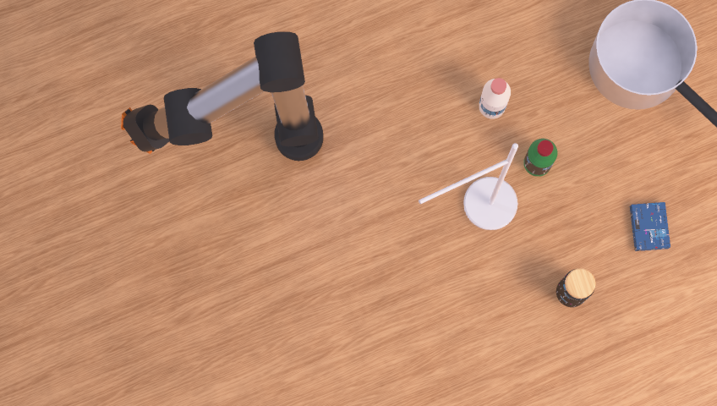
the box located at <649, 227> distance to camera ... 9.1 feet
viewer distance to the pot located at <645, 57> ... 9.4 feet
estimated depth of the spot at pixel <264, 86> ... 7.6 feet
